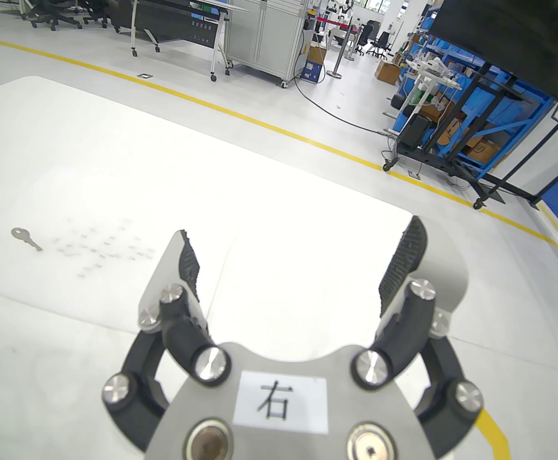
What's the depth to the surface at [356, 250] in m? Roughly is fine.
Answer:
0.4
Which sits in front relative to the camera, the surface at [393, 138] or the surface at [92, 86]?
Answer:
surface at [92, 86]
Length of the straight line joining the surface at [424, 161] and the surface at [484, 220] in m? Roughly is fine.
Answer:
0.8
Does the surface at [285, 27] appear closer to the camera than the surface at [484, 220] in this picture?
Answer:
No
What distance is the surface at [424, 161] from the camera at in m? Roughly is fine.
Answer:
2.1
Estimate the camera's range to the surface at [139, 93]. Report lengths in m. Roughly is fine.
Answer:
1.9
